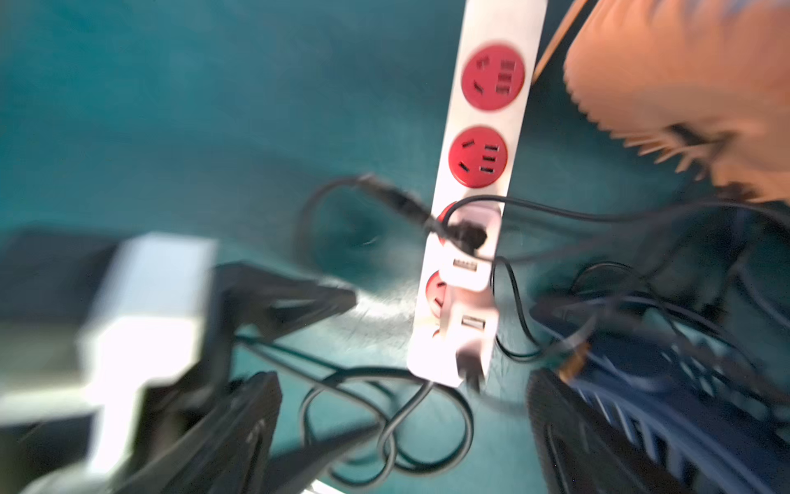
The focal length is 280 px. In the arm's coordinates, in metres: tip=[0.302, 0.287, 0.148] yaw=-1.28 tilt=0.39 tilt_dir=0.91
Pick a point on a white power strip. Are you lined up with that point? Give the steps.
White power strip: pixel (503, 24)
Spot straight below the gripper: (438, 284)
Gap right in the picture ~ 0.038 m
Gap up in the picture ~ 0.167 m
Picture right, in the arm's axes = (cos(yaw), sin(yaw)) = (cos(-1.28), sin(-1.28)) = (0.287, -0.958)
Picture up, in the arm's axes = (-sin(yaw), cos(yaw)) = (0.958, 0.287)
Move = gap right * picture right + gap up * picture up = 0.038 * (0.287, -0.958) + 0.167 * (0.958, 0.287) = (0.171, 0.012) m
Goal = tip + move = (0.302, 0.287) + (0.171, 0.012) = (0.473, 0.299) m
Distance to move = sqrt(0.171**2 + 0.012**2) = 0.171 m
Lined up (within 0.02 m)? 0.171 >= 0.02, so no
